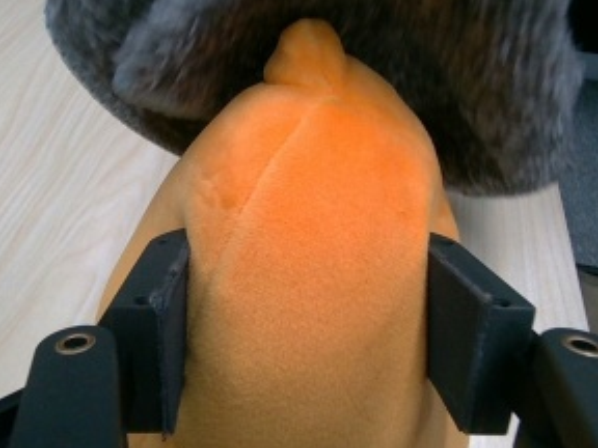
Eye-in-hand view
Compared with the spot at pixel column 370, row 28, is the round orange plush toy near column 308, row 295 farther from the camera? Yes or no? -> no
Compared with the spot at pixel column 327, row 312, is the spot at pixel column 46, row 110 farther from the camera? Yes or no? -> yes
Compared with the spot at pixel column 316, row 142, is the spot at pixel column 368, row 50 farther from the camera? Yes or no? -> yes
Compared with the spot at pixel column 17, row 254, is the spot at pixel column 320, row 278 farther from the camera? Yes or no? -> no
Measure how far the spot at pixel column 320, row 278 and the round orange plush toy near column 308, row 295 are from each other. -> ~0.4 cm
